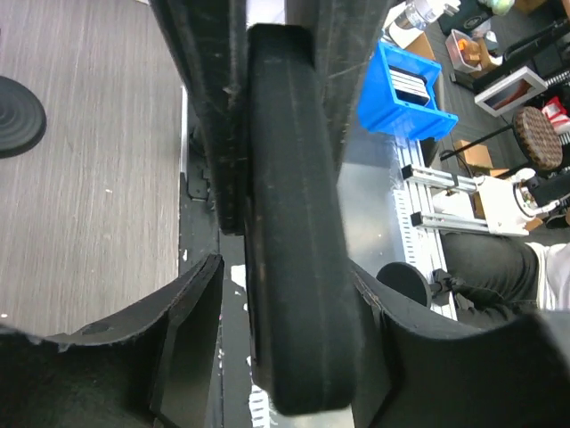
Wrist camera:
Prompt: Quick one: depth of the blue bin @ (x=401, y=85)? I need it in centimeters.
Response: 77.1 cm.

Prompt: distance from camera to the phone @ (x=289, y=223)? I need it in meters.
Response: 0.051 m.

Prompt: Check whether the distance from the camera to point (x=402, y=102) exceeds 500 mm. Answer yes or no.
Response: Yes.

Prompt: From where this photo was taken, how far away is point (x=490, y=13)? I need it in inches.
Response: 114.3 in.

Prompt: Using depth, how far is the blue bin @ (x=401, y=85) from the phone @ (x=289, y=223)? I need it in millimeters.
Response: 817 mm.

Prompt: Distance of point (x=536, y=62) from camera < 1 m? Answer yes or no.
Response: No.

